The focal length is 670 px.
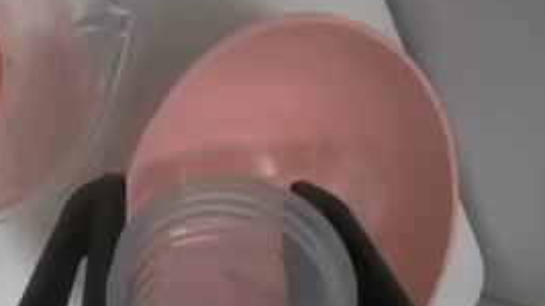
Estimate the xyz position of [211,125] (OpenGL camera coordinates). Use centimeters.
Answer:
(-2.6, 1.1, -28.0)

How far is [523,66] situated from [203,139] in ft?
0.47

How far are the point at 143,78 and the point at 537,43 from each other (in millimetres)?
165

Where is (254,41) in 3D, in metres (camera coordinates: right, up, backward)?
(-0.007, 0.036, -0.228)

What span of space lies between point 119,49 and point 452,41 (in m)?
0.16

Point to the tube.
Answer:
(229, 298)

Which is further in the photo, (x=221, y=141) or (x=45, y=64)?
(x=221, y=141)

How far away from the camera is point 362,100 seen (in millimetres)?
281

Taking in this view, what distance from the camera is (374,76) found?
26.9cm

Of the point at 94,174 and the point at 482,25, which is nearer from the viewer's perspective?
the point at 94,174

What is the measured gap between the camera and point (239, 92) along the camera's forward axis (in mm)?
275

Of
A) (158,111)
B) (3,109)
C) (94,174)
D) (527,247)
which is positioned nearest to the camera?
(158,111)

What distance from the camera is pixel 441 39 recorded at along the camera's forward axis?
0.34 metres

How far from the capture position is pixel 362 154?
0.979 feet

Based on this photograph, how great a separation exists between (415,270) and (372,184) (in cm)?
4.1

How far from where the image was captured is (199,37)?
28.9 centimetres

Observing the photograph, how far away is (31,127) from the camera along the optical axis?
0.813 feet

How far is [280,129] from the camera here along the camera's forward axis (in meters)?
0.29

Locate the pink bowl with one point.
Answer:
(368,90)
